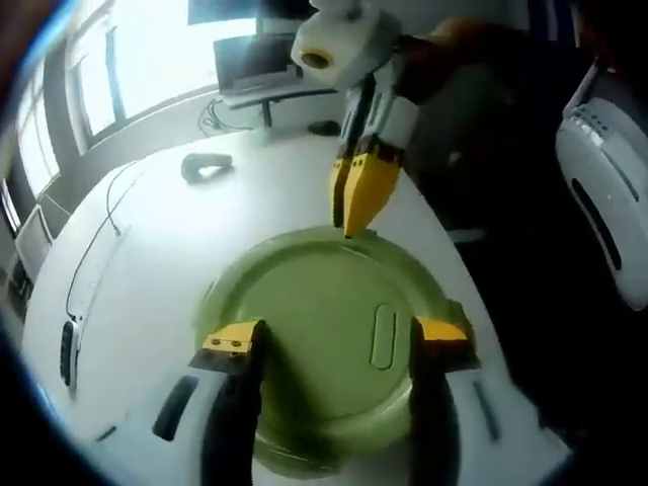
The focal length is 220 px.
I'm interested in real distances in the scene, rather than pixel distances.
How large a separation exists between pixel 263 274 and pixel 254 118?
1.021 metres

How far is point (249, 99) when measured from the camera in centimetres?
50.0

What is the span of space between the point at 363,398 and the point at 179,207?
0.410 meters

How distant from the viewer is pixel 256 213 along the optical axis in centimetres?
31.0

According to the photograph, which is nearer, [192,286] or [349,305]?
[349,305]

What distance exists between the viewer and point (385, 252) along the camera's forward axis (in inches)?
6.16

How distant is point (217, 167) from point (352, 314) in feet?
1.512

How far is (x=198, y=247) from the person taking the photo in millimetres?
260

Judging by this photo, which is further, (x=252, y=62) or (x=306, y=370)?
(x=252, y=62)

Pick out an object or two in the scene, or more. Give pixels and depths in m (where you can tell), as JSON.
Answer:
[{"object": "round green food container", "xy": [319, 329], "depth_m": 0.121}, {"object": "white table", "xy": [152, 263], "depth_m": 0.235}, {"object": "grey controller", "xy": [206, 165], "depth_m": 0.406}, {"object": "thin cable", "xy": [94, 239]}, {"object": "black remote", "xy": [68, 352]}]

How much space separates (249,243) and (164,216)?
215mm

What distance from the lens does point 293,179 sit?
0.376m

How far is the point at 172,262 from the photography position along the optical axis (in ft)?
0.780

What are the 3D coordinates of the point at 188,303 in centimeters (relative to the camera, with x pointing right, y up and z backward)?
(-16.1, -8.1, -19.8)

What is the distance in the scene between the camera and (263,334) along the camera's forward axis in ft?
0.369

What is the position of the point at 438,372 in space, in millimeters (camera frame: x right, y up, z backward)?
(41, -53, -60)

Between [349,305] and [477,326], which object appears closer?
[349,305]

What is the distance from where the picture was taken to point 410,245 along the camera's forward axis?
260 mm
